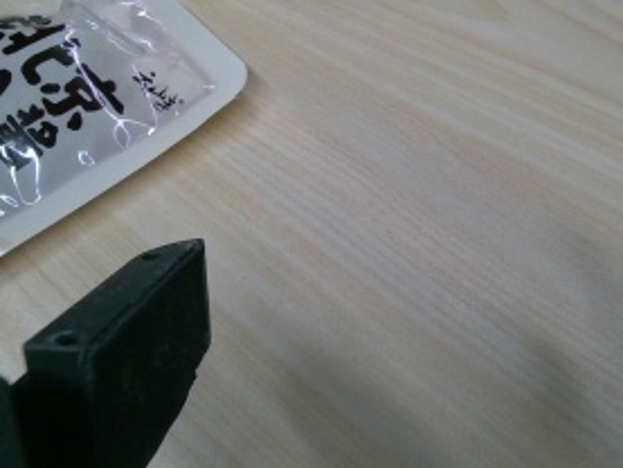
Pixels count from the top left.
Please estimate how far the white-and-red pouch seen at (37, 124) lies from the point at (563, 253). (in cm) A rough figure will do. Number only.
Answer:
15
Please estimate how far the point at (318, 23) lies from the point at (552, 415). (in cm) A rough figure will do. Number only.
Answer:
14
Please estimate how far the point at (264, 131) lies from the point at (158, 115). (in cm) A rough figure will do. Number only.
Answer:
3
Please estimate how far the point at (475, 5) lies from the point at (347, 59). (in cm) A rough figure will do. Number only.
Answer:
5
